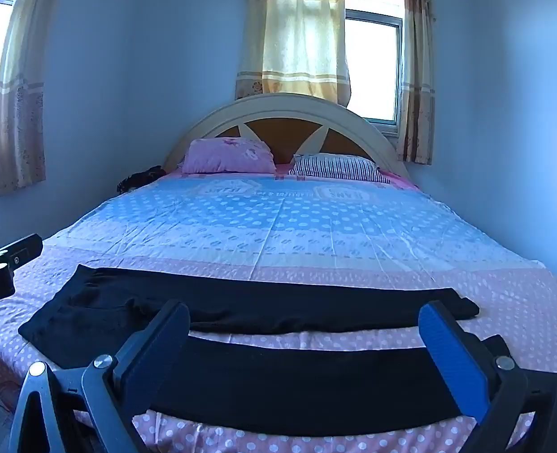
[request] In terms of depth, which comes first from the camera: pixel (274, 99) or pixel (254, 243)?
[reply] pixel (254, 243)
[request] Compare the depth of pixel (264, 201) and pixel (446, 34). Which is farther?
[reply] pixel (446, 34)
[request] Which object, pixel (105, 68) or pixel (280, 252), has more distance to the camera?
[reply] pixel (105, 68)
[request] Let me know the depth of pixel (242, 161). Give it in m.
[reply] 1.61 metres
